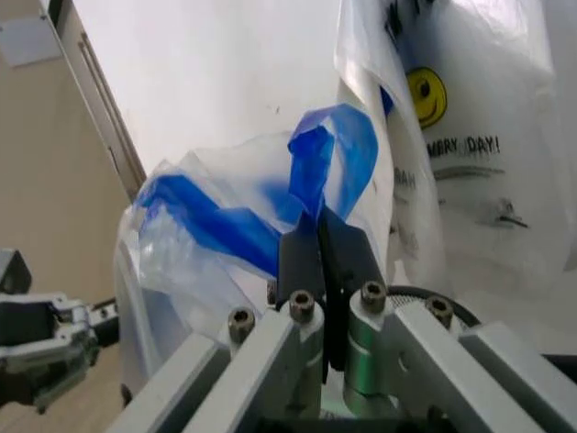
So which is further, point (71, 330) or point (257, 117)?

point (257, 117)

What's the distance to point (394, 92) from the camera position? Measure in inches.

12.3 inches

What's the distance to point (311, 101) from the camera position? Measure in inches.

20.0 inches

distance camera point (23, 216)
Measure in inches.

64.6 inches

